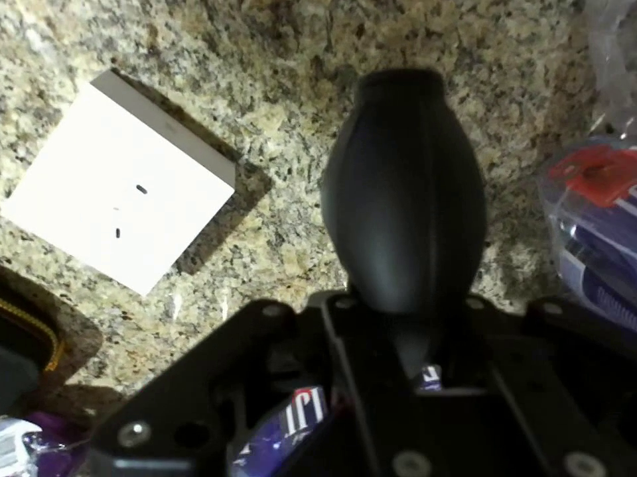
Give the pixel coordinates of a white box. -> (119,185)
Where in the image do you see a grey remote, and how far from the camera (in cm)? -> I don't see the grey remote anywhere in the frame.
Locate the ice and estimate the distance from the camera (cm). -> I don't see any ice in this image.
